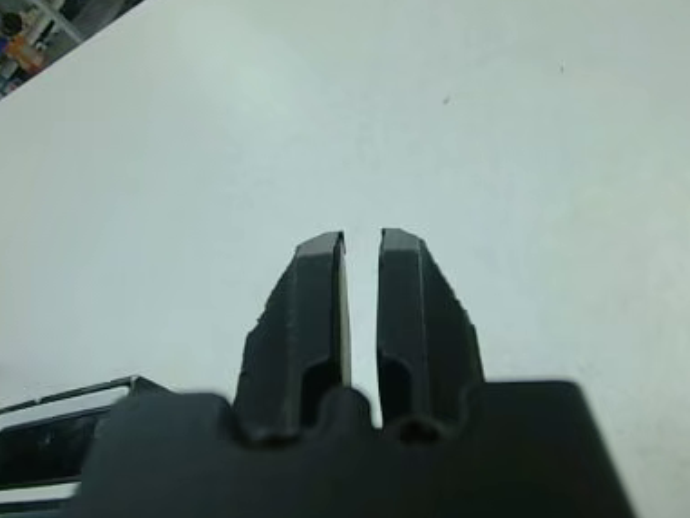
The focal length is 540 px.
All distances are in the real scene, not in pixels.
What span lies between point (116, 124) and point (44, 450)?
12.75 inches

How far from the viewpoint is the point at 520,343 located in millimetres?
156

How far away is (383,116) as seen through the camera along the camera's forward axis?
258 mm

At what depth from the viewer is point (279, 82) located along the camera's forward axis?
339 mm

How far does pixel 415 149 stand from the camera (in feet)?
0.758

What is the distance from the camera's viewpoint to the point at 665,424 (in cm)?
12.4

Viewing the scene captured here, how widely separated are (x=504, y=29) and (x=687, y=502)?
20.2cm

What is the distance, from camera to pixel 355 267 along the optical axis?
21.3 centimetres

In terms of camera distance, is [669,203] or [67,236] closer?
[669,203]

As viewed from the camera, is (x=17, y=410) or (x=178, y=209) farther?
(x=178, y=209)

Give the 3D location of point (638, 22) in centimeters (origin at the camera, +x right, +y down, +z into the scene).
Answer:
(10.9, -8.8, 19.8)

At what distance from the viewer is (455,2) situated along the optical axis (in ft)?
0.905

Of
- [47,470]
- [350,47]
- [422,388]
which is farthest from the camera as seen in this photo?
[350,47]

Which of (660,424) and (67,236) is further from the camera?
(67,236)

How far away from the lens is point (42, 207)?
1.517ft

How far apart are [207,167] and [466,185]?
18.6 cm

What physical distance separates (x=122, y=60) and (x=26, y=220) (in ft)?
0.681

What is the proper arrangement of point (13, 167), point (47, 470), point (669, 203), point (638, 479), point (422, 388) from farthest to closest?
1. point (13, 167)
2. point (47, 470)
3. point (669, 203)
4. point (638, 479)
5. point (422, 388)

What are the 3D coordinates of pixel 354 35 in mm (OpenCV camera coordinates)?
(5, -132, 318)

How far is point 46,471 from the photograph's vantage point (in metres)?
0.216

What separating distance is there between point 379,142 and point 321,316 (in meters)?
0.171

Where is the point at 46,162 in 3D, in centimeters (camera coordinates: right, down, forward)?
(-28.6, -9.3, 52.4)

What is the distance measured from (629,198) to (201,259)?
19.9cm
